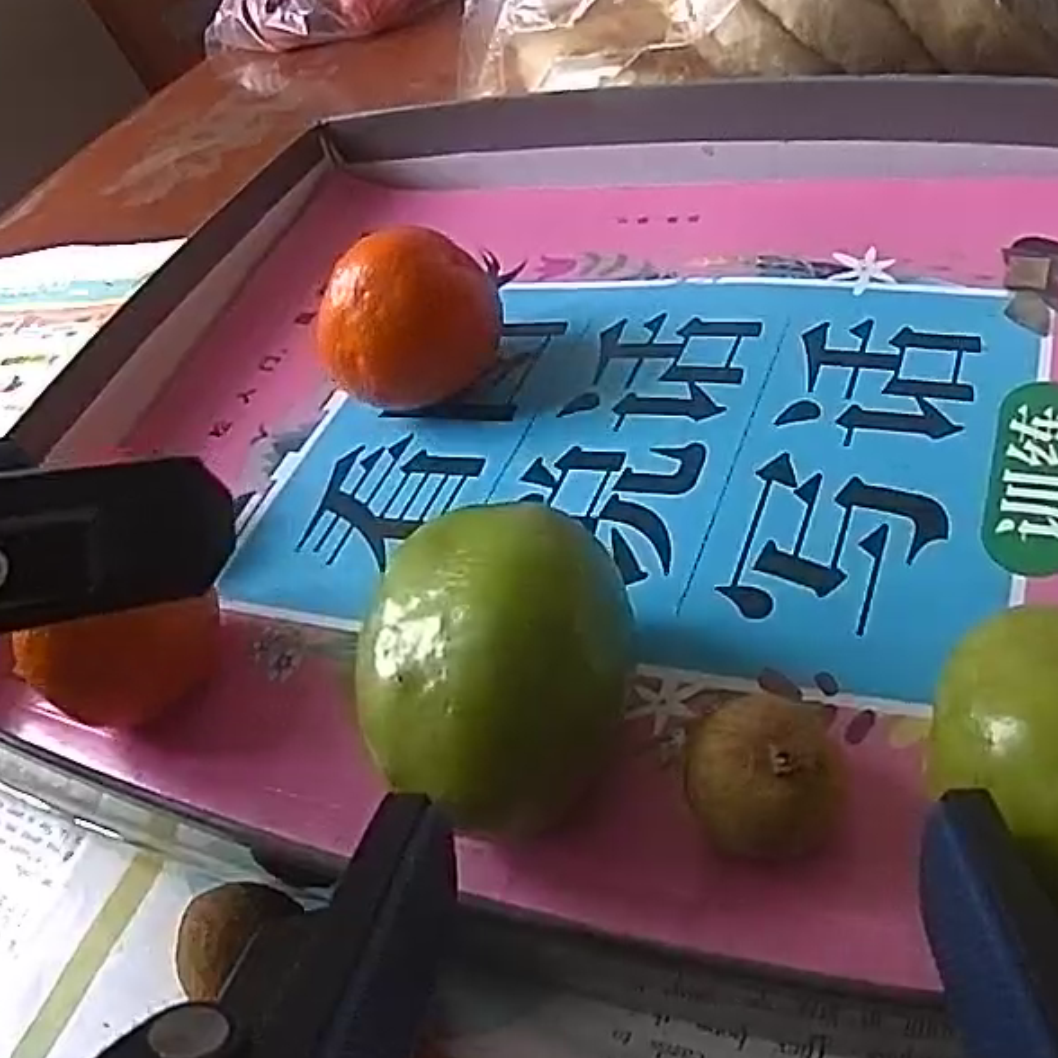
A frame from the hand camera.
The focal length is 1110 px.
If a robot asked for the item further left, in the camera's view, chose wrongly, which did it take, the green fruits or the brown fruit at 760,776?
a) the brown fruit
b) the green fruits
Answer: a) the brown fruit
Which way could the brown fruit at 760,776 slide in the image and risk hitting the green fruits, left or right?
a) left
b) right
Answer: a) left
